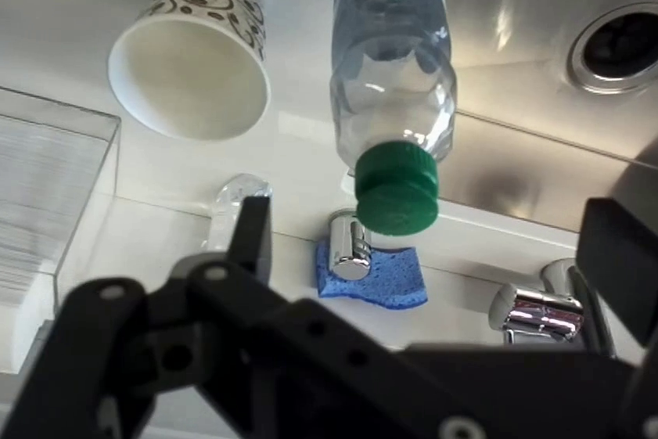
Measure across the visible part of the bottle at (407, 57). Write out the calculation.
Actual size: about 4.8 cm
Opposite edges: (332, 57), (449, 57)
Apparent size = 449 - 332 = 117 px
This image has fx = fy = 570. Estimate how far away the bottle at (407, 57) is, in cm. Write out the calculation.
Depth = focal length * actual size / apparent size = 570 * 4.8 / 117 = 23.4 cm
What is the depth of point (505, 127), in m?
0.718
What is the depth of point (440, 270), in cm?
65.3
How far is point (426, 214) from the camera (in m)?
0.199
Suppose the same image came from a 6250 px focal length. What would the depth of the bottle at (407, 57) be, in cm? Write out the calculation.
Depth = focal length * actual size / apparent size = 6250 * 4.8 / 117 = 256.4 cm
